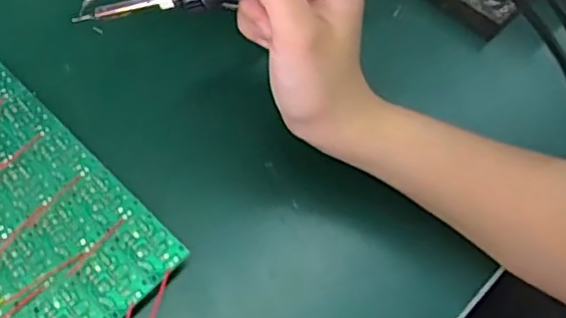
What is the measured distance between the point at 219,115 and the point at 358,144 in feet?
0.296

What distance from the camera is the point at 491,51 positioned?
457mm

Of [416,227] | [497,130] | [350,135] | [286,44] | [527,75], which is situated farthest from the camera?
[497,130]

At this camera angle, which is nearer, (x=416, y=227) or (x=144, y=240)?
(x=144, y=240)

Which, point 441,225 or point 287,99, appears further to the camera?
point 441,225

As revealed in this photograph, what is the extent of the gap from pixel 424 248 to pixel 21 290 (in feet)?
0.702

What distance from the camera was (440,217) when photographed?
0.354 meters

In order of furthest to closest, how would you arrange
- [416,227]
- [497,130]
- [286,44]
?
[497,130] > [416,227] > [286,44]

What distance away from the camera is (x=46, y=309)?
0.293m

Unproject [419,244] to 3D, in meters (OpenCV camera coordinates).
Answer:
(0.072, 0.045, 0.364)

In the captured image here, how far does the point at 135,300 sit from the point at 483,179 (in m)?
0.179

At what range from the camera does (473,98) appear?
50.1cm

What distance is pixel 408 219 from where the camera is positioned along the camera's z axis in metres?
0.362

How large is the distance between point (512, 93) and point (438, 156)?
0.169 m

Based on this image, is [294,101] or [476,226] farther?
[476,226]

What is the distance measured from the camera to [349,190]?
362 millimetres

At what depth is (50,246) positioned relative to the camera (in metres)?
0.307

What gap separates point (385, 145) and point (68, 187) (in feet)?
0.547

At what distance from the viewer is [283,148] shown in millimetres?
365

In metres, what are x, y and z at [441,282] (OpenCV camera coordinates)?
(0.083, 0.065, 0.366)

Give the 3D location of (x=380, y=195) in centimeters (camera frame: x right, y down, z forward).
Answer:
(5.2, 1.9, 36.1)

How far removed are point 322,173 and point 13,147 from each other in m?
0.175

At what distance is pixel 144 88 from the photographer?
0.382m
